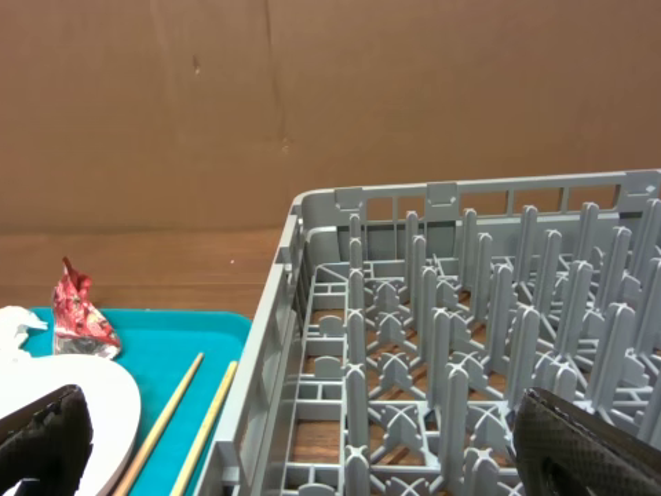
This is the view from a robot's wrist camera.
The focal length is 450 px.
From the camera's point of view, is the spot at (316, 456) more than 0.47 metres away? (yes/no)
no
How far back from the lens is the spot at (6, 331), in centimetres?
40.9
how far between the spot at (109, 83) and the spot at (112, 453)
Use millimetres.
490
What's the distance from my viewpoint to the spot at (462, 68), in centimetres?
53.4
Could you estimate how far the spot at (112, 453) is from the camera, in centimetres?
29.0
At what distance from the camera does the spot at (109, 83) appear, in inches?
23.0
